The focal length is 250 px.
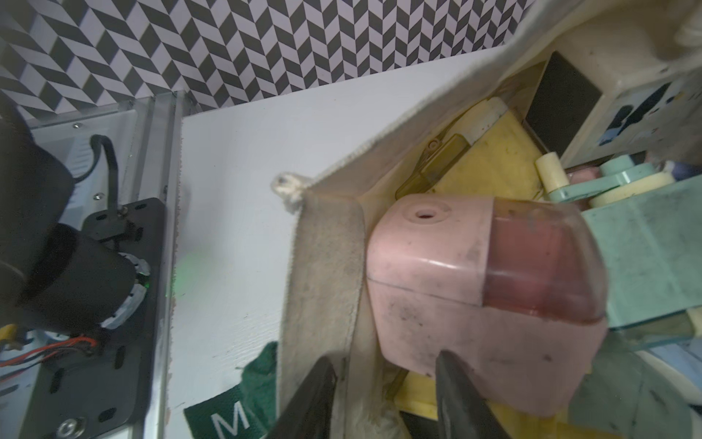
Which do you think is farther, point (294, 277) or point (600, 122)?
point (600, 122)

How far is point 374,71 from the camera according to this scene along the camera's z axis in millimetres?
477

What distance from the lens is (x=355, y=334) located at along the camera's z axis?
9.2 centimetres

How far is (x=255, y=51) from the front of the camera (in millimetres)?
377

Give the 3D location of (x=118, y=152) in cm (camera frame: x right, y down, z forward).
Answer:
(-31.7, -8.8, 32.5)

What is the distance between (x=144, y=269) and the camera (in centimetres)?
22.7

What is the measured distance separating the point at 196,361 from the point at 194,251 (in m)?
0.100

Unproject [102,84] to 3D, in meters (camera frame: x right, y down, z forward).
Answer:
(-0.355, -0.181, 0.342)

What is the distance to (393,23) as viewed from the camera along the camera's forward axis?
1.404ft

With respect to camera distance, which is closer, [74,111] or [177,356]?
[177,356]

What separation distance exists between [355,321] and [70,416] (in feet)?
0.790

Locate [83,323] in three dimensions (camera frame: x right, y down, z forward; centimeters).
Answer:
(-20.8, 7.0, 18.6)

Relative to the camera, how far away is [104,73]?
33.4cm

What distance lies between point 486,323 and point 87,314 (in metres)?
0.268

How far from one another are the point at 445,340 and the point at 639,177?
0.483 feet

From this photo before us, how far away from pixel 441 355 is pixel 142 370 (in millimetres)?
235

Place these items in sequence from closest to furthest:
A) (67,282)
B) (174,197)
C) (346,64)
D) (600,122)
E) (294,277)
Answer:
(294,277), (600,122), (67,282), (174,197), (346,64)

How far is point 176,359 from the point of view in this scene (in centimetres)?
19.9

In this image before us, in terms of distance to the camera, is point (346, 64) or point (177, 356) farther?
point (346, 64)

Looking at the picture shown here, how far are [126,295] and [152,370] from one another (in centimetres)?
6.1

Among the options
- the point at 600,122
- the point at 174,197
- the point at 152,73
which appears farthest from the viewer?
the point at 152,73

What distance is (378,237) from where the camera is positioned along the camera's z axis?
3.80 inches

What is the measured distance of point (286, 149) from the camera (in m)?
0.320
